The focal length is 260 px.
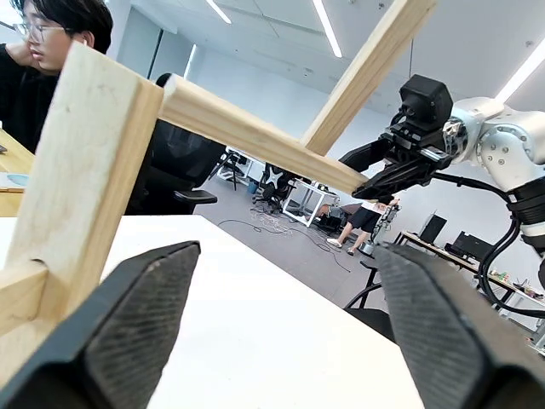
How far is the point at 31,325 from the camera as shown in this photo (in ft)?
0.41

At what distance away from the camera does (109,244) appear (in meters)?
0.13

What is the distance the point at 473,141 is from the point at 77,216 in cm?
34.4

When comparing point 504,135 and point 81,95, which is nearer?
point 81,95

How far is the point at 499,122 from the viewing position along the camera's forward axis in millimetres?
266

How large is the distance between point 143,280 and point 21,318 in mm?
103

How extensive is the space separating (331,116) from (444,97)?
0.11 metres

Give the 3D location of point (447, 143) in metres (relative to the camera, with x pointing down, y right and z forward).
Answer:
(-0.085, 0.171, 0.267)

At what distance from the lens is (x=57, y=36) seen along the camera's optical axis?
2.281 ft

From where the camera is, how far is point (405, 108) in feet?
0.84

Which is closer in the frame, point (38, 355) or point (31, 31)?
point (38, 355)

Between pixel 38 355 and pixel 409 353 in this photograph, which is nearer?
pixel 38 355

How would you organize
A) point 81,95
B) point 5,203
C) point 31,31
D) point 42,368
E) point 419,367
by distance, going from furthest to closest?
point 31,31 → point 5,203 → point 81,95 → point 419,367 → point 42,368

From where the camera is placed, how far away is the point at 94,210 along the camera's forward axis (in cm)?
11.8

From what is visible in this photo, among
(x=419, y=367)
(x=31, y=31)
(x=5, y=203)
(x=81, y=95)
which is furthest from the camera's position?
(x=31, y=31)

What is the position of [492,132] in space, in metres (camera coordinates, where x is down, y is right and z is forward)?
(-0.097, 0.219, 0.268)

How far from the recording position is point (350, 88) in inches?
8.11

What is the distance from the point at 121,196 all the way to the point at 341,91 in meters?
0.18

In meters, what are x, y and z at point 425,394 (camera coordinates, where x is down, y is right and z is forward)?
(0.042, 0.035, 0.063)

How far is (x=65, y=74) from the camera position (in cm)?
11.1

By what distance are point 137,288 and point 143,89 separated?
0.09m

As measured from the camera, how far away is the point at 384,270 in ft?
0.28

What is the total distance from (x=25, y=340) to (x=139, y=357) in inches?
4.47
